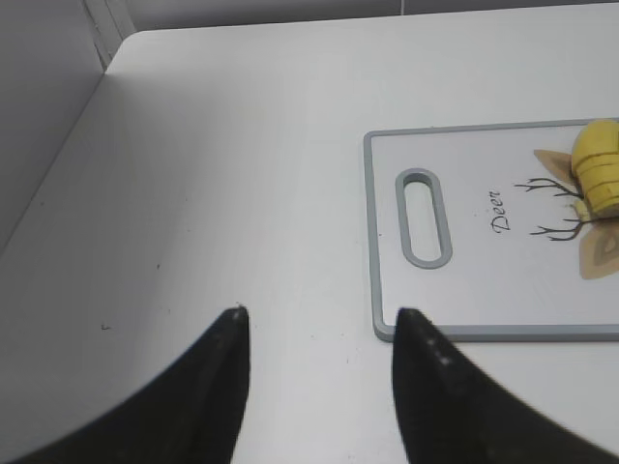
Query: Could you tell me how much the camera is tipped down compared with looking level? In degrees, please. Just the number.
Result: 52
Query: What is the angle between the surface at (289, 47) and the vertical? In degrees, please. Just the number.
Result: 90
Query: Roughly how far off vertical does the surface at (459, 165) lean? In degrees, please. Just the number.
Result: 90
